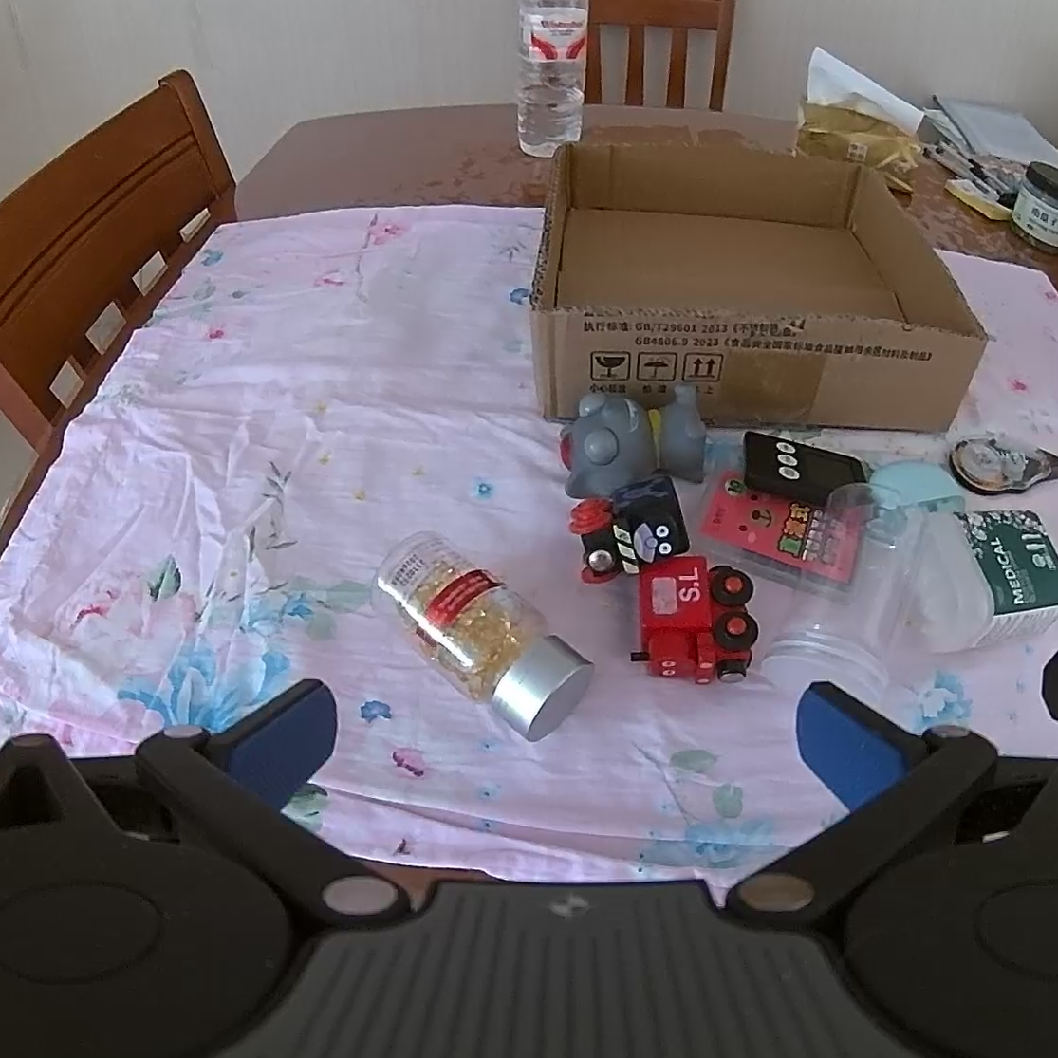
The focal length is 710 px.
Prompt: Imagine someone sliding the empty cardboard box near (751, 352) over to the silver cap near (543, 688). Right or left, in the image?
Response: Left

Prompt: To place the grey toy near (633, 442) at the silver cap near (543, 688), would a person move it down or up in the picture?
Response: Down

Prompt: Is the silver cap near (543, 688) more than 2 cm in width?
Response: Yep

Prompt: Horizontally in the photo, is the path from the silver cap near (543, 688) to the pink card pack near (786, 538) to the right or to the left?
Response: Right

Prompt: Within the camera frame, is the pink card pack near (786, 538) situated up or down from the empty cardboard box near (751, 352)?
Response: Down

